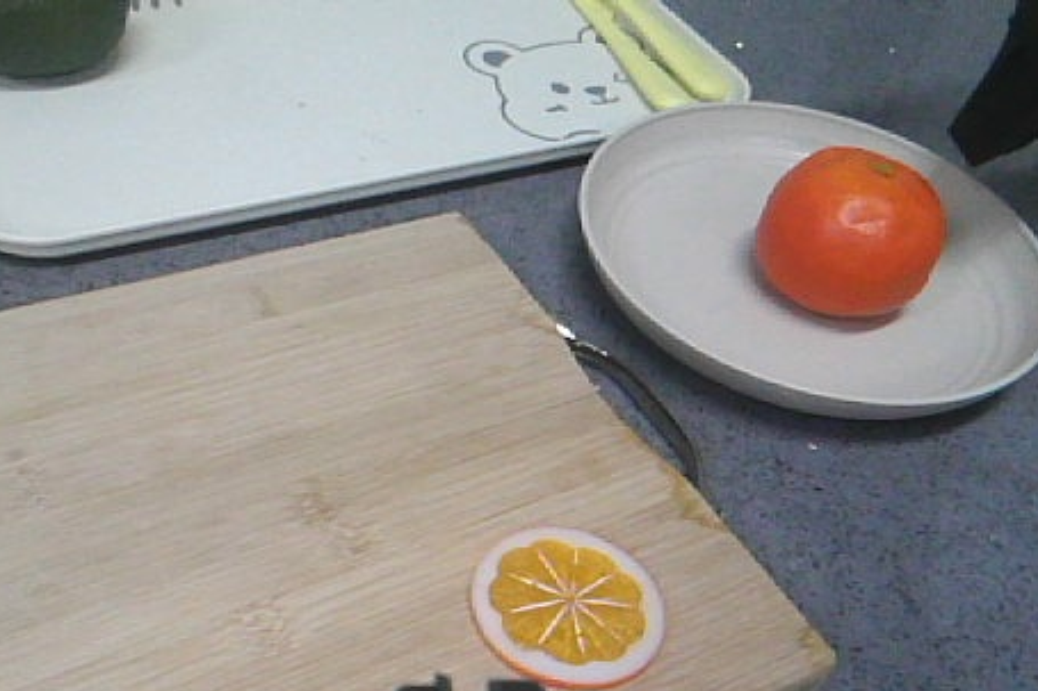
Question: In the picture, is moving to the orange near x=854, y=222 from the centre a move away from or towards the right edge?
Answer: Towards.

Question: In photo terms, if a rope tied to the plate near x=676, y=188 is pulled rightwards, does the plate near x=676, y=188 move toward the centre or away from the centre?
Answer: Away from the centre.

